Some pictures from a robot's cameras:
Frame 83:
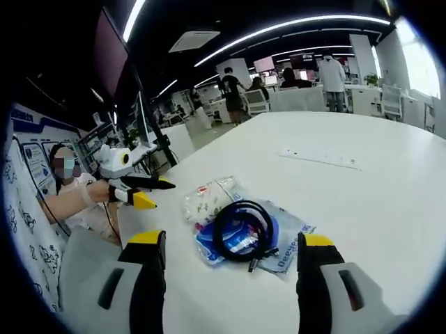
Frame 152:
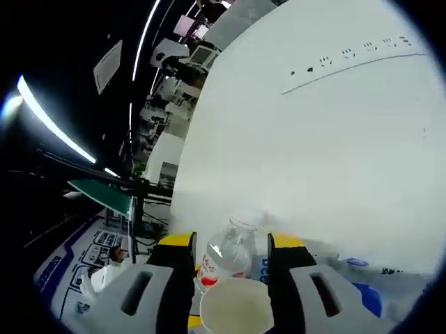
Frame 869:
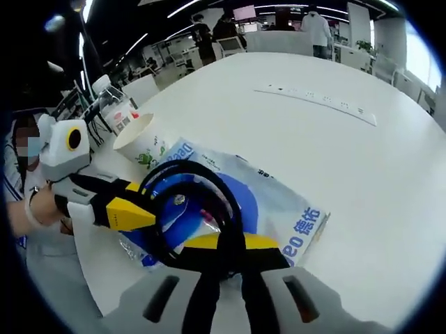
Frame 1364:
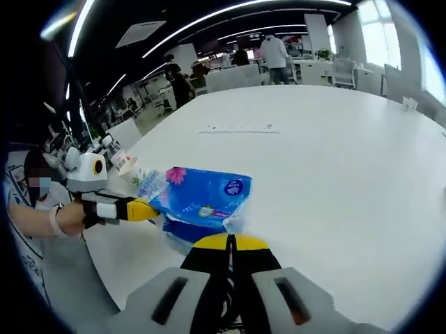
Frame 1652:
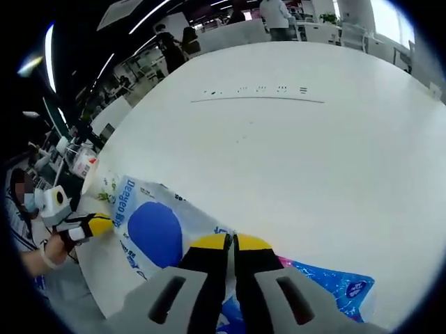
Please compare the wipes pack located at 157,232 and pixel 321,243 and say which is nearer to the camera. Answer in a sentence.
Between pixel 321,243 and the wipes pack located at 157,232, the nearer to the camera turns out to be pixel 321,243.
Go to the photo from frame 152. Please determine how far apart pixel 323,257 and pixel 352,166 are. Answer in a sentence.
In the real scene, pixel 323,257 and pixel 352,166 are separated by 0.088 metres, point to point.
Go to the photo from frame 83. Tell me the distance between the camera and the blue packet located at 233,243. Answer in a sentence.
The range from the camera to the blue packet located at 233,243 is 0.241 metres.
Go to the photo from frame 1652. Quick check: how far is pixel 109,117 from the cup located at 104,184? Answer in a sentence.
The distance of pixel 109,117 from the cup located at 104,184 is about 1.871 metres.
